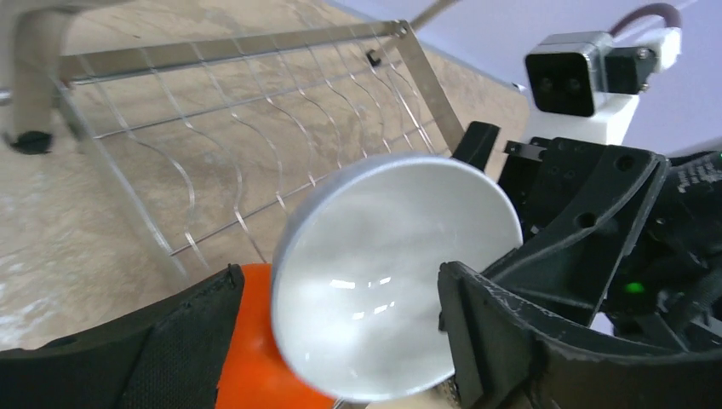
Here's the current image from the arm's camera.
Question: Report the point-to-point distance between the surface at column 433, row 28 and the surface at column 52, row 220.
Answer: 23.2 inches.

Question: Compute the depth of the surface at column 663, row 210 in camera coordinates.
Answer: 8.6 inches.

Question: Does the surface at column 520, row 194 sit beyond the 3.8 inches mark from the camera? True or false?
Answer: True.

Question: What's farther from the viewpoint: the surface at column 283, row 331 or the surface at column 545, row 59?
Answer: The surface at column 545, row 59.

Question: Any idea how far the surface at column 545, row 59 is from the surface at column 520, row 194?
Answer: 3.2 inches.

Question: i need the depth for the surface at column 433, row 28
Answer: 24.4 inches.

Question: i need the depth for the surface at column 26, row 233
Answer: 8.7 inches.

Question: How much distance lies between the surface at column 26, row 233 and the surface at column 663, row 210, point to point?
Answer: 15.3 inches.

